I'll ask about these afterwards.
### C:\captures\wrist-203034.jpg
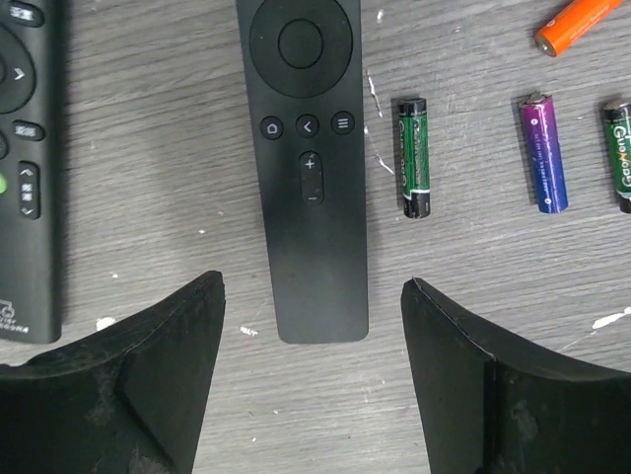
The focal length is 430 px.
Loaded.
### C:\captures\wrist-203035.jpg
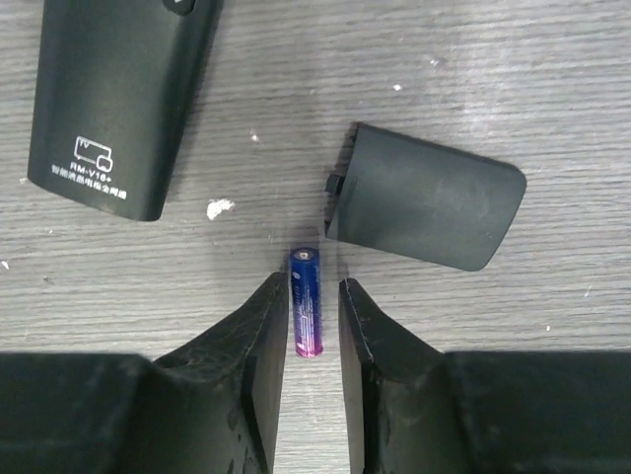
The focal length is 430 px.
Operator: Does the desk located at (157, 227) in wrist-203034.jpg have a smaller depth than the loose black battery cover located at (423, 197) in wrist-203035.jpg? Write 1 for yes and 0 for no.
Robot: 0
